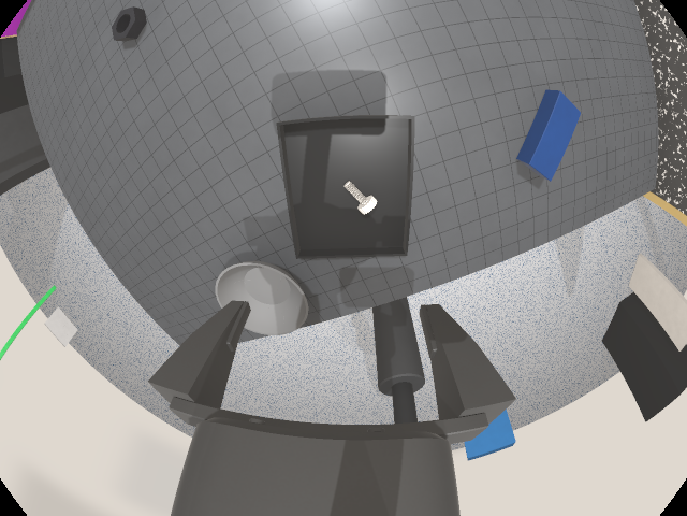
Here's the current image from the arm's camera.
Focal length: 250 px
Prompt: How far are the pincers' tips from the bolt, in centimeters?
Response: 14.3

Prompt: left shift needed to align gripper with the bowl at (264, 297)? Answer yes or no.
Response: yes

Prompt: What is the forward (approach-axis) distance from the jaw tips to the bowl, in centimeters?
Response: 15.2

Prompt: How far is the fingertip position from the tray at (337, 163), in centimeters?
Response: 15.8

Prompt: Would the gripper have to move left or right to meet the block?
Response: right

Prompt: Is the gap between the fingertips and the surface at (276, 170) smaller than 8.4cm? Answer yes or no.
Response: no

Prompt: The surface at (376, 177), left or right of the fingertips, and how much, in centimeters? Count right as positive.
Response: 3.1

